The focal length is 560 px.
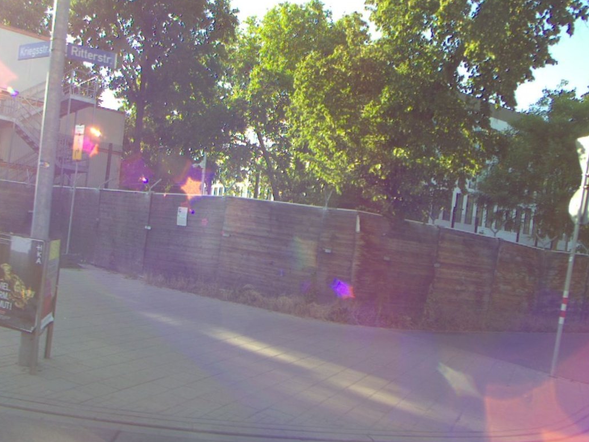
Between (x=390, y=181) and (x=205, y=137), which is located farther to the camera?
(x=205, y=137)

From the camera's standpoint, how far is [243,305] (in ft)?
38.1

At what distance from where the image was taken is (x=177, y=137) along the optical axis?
40700mm

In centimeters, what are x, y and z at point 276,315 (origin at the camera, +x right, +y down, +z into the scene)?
(-37, 179, 1100)

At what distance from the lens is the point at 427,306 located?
12.3 metres

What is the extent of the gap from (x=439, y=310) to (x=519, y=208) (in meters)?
8.33

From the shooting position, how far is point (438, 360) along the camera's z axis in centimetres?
898

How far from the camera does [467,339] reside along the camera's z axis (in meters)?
11.7

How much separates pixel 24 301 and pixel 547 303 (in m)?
14.5

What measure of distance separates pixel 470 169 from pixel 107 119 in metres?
30.3

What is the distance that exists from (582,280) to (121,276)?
1322 centimetres

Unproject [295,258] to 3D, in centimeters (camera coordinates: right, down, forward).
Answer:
(-1, 77, 1187)

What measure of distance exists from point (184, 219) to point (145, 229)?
1325mm

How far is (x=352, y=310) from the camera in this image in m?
11.4

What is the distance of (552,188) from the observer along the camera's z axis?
19126 mm

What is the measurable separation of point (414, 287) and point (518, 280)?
4.07m

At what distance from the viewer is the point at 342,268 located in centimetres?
1148

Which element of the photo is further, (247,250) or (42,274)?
(247,250)

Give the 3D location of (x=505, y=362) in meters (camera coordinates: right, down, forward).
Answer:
(3.57, 2.34, 9.84)

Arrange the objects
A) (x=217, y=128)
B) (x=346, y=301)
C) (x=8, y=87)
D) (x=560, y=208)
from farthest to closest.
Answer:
(x=217, y=128), (x=8, y=87), (x=560, y=208), (x=346, y=301)

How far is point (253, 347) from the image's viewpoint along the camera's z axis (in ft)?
25.3

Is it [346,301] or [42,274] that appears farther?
[346,301]

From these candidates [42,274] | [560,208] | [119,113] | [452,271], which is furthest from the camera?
[119,113]
